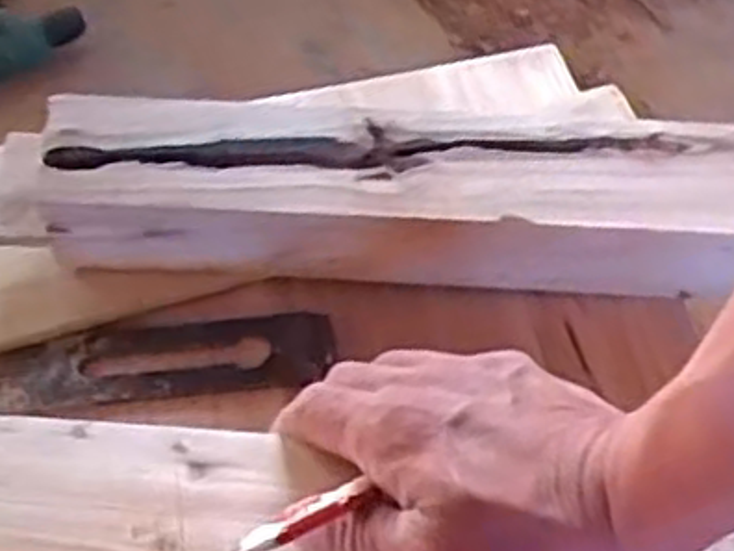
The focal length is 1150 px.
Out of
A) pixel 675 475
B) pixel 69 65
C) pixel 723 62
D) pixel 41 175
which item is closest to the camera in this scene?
pixel 675 475

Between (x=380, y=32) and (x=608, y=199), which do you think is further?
(x=380, y=32)

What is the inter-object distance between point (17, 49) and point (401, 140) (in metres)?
0.893

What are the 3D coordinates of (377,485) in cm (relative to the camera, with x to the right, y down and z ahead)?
(0.3, 7.1, 39.5)

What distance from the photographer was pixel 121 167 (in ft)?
1.635

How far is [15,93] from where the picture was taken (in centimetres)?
132.6

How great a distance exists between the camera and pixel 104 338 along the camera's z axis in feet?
1.752

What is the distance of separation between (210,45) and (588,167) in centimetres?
89.3

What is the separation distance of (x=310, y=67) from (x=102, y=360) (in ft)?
3.021

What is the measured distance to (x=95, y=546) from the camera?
416mm

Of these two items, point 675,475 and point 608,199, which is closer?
point 675,475

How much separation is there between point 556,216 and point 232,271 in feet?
0.504

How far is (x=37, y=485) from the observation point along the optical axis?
1.409ft

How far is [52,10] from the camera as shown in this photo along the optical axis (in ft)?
4.284

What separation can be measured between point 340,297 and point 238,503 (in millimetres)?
148

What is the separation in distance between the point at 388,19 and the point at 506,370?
104.7 centimetres

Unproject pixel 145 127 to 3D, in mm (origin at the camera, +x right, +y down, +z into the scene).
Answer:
(-99, -66, 510)

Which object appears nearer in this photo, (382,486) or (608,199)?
(382,486)

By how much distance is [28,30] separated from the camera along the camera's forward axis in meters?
1.310

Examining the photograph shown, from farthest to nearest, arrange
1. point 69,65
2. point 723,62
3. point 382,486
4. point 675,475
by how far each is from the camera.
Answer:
point 723,62, point 69,65, point 382,486, point 675,475

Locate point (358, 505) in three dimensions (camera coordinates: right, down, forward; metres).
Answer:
(-0.003, 0.078, 0.393)

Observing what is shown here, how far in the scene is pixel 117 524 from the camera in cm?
42.1

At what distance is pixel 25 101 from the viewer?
132.7 cm
